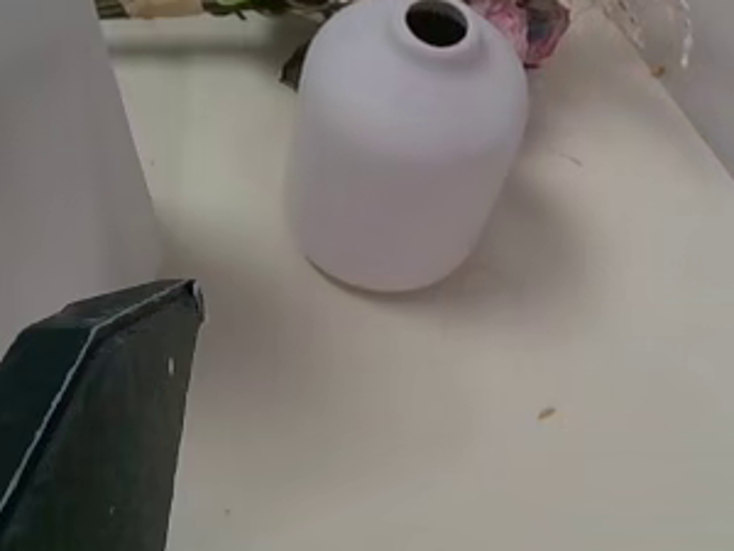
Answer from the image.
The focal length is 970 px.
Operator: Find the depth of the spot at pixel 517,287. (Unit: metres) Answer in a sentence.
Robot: The distance from the camera to the spot at pixel 517,287 is 0.35 metres.
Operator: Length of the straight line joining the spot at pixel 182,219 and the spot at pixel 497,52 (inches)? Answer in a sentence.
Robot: The distance of the spot at pixel 182,219 from the spot at pixel 497,52 is about 5 inches.
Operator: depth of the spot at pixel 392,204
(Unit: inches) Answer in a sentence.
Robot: The z-distance from the camera to the spot at pixel 392,204 is 12 inches.
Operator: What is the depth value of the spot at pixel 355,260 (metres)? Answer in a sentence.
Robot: Along the camera's viewing axis, the spot at pixel 355,260 is 0.32 metres out.
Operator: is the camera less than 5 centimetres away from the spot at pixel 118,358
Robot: no
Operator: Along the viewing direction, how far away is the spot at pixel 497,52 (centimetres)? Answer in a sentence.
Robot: The camera is separated from the spot at pixel 497,52 by 28 centimetres.
